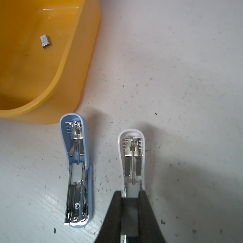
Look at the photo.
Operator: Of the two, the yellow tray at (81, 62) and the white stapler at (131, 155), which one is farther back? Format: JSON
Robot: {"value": "yellow tray"}
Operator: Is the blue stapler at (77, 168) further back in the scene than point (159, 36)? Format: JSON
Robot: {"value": false}
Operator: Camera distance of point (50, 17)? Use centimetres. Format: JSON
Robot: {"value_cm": 27.3}
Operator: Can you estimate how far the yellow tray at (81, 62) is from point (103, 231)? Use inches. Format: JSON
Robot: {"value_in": 6.9}
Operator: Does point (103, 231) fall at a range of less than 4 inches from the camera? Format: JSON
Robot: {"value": true}
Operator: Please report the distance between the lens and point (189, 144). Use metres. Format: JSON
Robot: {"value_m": 0.157}
